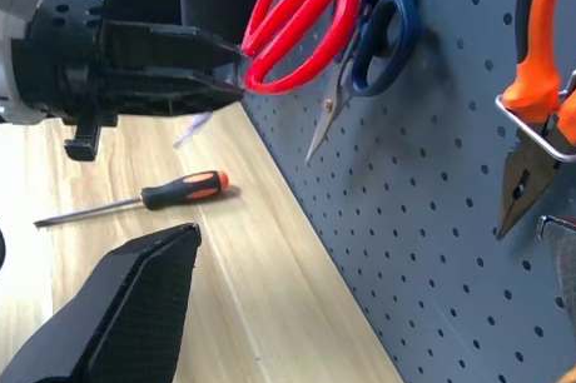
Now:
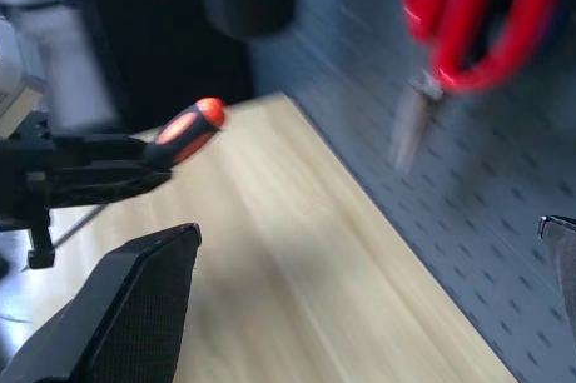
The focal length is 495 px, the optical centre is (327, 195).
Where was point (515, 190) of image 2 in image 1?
[385, 183]
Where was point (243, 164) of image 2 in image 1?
[190, 150]
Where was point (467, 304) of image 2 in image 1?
[351, 279]
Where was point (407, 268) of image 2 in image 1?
[311, 248]
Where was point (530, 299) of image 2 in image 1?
[390, 270]
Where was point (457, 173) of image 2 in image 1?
[352, 170]
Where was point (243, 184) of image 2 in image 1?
[187, 166]
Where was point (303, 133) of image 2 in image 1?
[246, 132]
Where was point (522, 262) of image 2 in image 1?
[387, 240]
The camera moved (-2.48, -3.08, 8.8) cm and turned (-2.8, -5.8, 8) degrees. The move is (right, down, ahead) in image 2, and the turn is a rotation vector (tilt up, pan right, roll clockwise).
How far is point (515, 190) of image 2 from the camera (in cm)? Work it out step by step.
Match in image 1: (385, 183)
Lens distortion: small
Corrected for the turn = (385, 183) rotated by (2.8, 5.8, -8) degrees = (433, 147)
Shift in x = 433 − 515 = -82 px
Pixels from centre = 433 − 327 = 106 px
Depth = (focal length × move right − pixels from centre × move ahead) / shift = (495 × (-2.48) − 106 × 8.8) / (-82) = (-1227.6 − 932.8) / (-82) = -2160.4 / (-82) = 26.3 cm
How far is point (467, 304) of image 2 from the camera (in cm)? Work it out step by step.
Match in image 1: (351, 279)
Lens distortion: small
Corrected for the turn = (351, 279) rotated by (2.8, 5.8, -8) degrees = (411, 247)
Shift in y = 247 − 304 = -57 px
Pixels from centre = 247 − 195 = 52 px
Depth = (focal length × move down − pixels from centre × move ahead) / shift = (495 × (-3.08) − 52 × 8.8) / (-57) = (-1524.6 − 457.6) / (-57) = -1982.2 / (-57) = 34.8 cm
